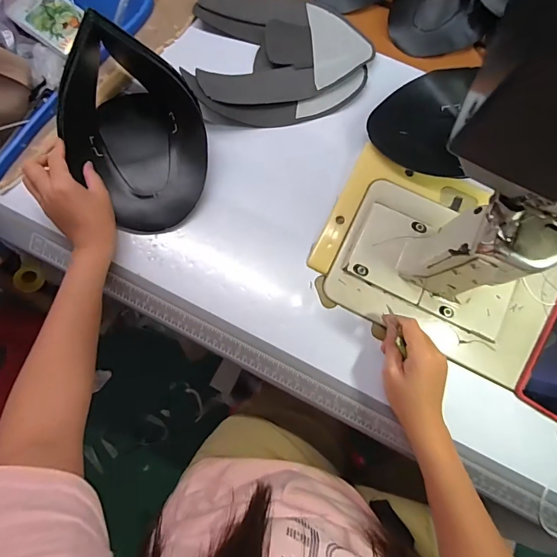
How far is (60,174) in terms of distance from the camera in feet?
1.42

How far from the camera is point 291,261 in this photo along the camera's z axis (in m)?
0.51

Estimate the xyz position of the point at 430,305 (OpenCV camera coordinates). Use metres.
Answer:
(0.184, 0.032, 0.493)

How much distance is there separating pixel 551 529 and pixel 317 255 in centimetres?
38.9

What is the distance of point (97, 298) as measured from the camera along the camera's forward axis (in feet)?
1.49

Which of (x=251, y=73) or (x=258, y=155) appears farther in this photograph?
(x=251, y=73)

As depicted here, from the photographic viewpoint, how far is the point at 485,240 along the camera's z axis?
0.34 m

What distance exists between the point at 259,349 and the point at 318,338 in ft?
0.23

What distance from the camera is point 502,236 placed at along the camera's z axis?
31.8 centimetres

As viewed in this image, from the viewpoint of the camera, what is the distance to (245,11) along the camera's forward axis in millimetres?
618

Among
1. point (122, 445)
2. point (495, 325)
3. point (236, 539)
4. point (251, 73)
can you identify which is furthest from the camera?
point (122, 445)

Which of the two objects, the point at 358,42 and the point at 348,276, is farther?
the point at 358,42

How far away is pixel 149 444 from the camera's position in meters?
1.13

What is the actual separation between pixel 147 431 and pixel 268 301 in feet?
2.71

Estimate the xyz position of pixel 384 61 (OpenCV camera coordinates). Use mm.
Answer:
(169, -345, 613)

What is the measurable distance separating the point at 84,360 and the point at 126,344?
0.81 m

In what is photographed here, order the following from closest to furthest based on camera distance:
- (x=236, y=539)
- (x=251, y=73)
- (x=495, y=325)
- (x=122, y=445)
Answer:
(x=236, y=539) < (x=495, y=325) < (x=251, y=73) < (x=122, y=445)

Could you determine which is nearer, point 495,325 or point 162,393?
point 495,325

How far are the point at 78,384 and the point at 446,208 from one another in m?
0.47

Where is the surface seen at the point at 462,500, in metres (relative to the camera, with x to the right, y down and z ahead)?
(0.179, 0.214, 0.414)

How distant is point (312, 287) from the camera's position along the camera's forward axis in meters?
0.50

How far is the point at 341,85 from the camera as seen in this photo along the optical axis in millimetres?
595

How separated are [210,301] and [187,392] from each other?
768 millimetres
